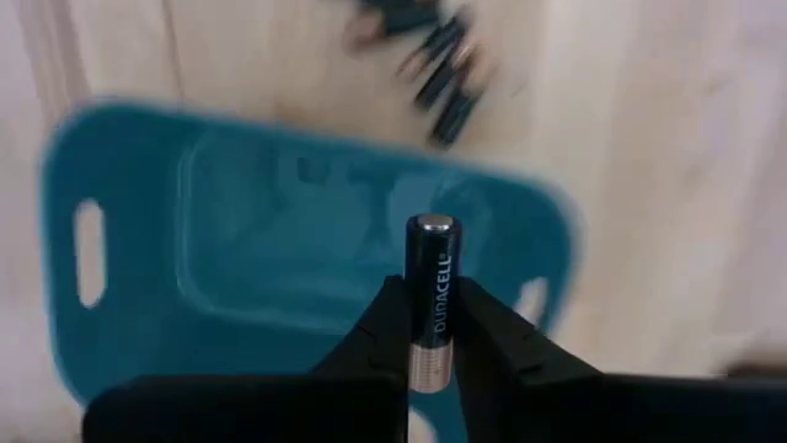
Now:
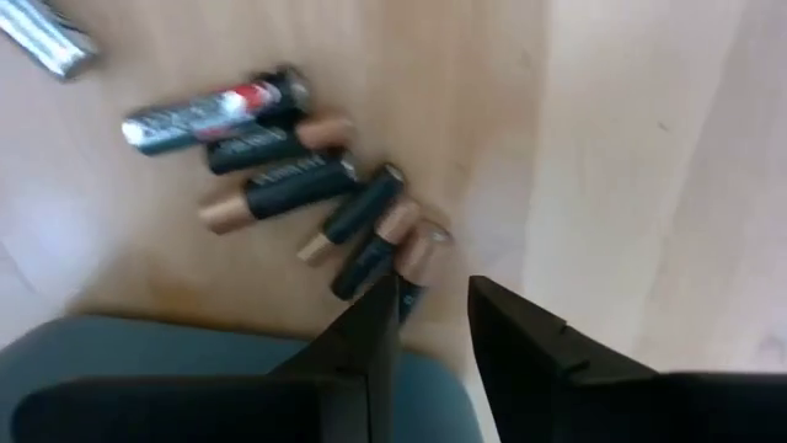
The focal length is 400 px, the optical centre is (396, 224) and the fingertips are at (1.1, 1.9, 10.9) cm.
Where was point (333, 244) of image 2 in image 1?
[428, 59]
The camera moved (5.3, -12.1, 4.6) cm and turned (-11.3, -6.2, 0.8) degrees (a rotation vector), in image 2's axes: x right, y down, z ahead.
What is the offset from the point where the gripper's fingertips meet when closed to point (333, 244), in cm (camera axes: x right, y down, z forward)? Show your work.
In image 1: (428, 59)
Lens distortion: small
Without the rotation = (428, 59) rotated by (11.3, 6.2, -0.8) degrees = (475, -47)
Shift in y = -47 - 244 = -291 px
Pixels from centre = -47 - 224 = -271 px
Depth = (focal length * move down - pixels from centre * move ahead) / shift = (400 * (-12.1) - (-271) * 4.6) / (-291) = (-4840 - (-1246.6)) / (-291) = -3593.4 / (-291) = 12.3 cm
Right of the camera = (x - centre x) * depth / focal length = (333 - 396) * 12.3 / 400 = -1.9 cm
Down from the camera = (y - centre y) * depth / focal length = (244 - 224) * 12.3 / 400 = 0.6 cm
From the fingertips = (right, down, depth) - fingertips = (-1.9, 0.6, 12.3) - (1.1, 1.9, 10.9) = (-3.0, -1.3, 1.4) cm
Would closing now pinch that exact spot? no
